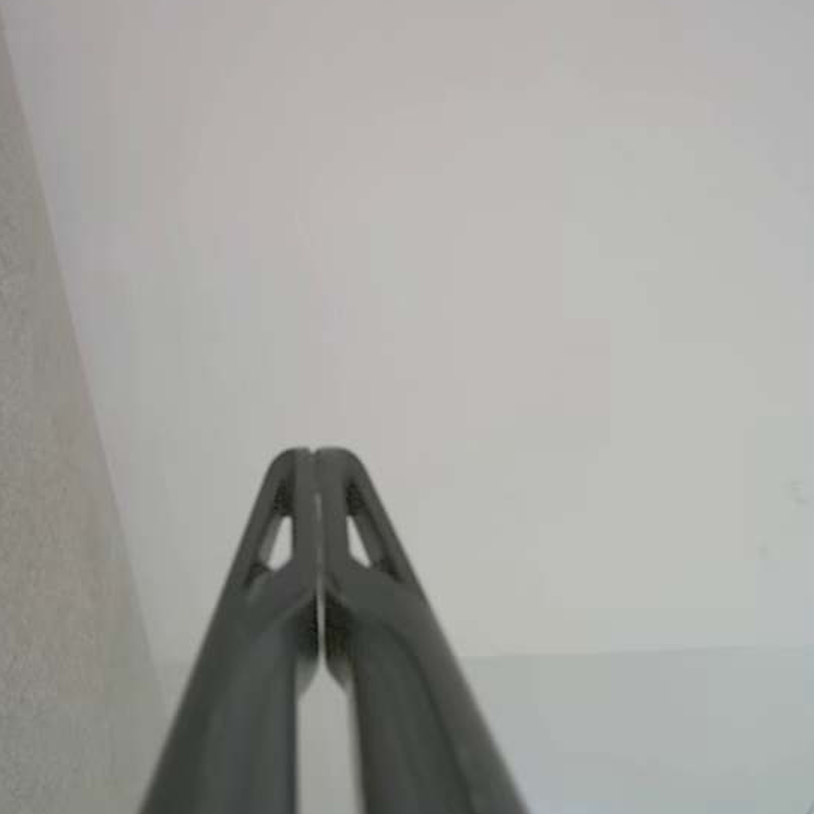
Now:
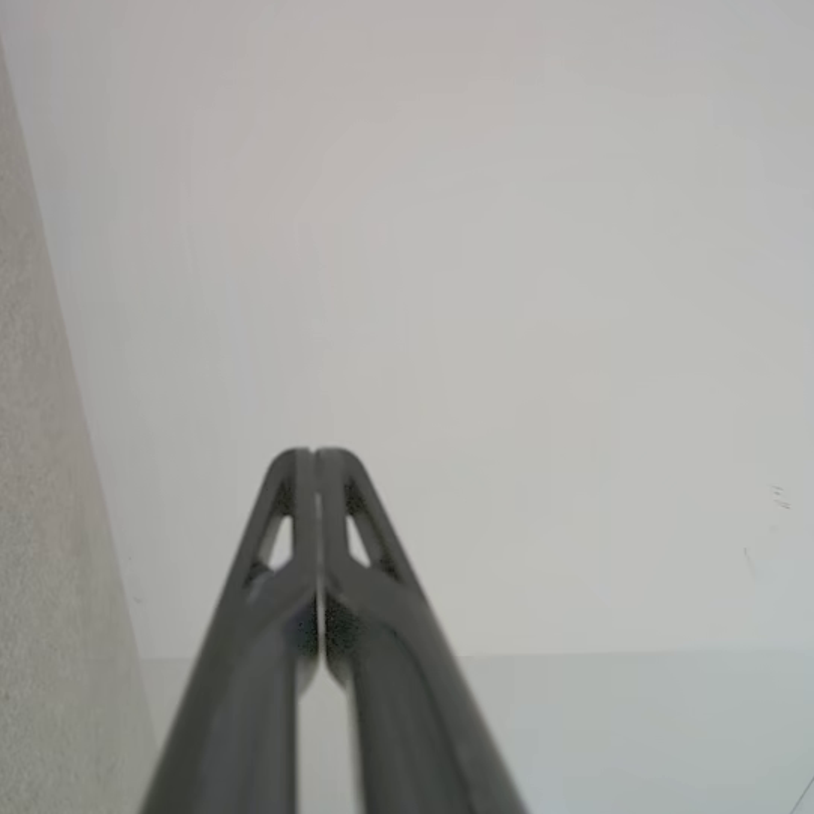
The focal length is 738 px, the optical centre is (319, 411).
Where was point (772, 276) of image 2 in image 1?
[781, 272]
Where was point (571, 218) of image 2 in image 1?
[577, 217]
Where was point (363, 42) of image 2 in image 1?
[367, 46]
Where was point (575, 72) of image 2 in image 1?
[579, 72]
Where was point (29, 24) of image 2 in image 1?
[36, 34]
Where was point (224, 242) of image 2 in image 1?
[232, 247]
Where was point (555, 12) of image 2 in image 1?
[559, 12]
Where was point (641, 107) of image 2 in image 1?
[646, 105]
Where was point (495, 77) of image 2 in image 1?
[500, 78]
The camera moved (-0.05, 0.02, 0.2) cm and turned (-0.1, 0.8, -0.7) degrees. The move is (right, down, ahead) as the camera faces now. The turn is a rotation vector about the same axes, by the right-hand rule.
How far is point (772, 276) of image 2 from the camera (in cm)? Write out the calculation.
In image 1: (781, 272)
Lens distortion: small
Without the rotation = (781, 272) rotated by (0.1, -0.8, 0.7) degrees = (769, 277)
Parallax in x = 769 − 772 = -3 px, too small to triangulate
Depth ≈ 54.2 cm
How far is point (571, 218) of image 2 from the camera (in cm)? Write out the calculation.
In image 1: (577, 217)
Lens distortion: small
Without the rotation = (577, 217) rotated by (0.1, -0.8, 0.7) degrees = (568, 220)
Parallax in x = 568 − 571 = -3 px, too small to triangulate
Depth ≈ 53.3 cm
